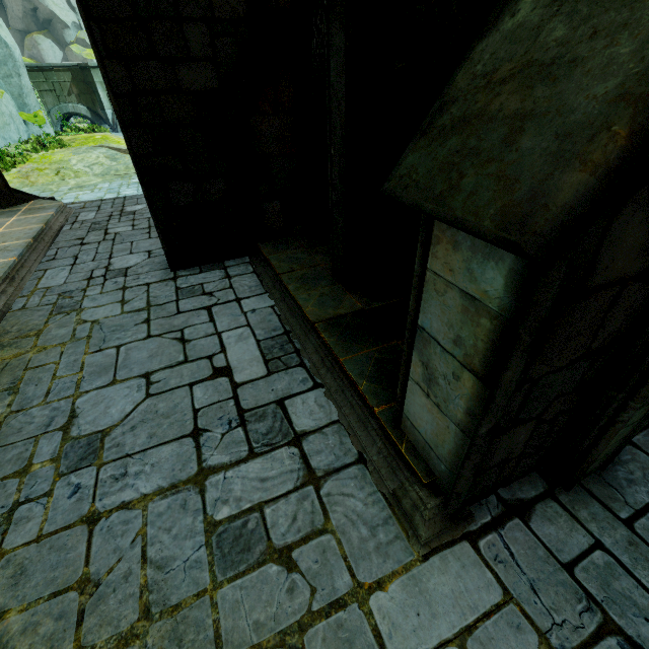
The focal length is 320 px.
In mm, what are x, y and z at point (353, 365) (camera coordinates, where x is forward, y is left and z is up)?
(3723, -332, -471)

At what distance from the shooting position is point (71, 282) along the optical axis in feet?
20.7

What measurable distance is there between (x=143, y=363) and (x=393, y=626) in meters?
3.89

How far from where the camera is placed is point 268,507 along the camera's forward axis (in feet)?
9.15

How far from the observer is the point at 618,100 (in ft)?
3.27

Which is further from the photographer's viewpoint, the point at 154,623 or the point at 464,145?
the point at 154,623

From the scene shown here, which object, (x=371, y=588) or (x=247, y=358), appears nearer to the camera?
(x=371, y=588)

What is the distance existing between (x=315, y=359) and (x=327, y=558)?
7.15 feet

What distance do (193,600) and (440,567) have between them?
1795 mm

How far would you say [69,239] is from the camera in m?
8.19

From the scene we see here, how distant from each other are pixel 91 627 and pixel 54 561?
65cm

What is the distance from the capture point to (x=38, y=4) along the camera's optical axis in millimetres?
42531

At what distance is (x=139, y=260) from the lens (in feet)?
23.1

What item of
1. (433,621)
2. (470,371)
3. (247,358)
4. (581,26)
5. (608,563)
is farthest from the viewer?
(247,358)

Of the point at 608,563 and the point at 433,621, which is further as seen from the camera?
the point at 608,563

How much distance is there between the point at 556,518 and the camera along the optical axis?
2.63 m

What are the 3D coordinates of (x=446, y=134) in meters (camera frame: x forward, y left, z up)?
(1.51, -0.57, 0.89)

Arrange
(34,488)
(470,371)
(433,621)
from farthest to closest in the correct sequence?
(34,488) → (433,621) → (470,371)

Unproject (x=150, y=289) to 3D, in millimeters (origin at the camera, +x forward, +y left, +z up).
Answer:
(5953, 3191, 642)

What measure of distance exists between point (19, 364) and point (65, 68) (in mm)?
32665

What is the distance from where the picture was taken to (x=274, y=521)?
2.70 m

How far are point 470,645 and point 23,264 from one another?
918 cm

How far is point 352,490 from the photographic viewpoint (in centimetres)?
288
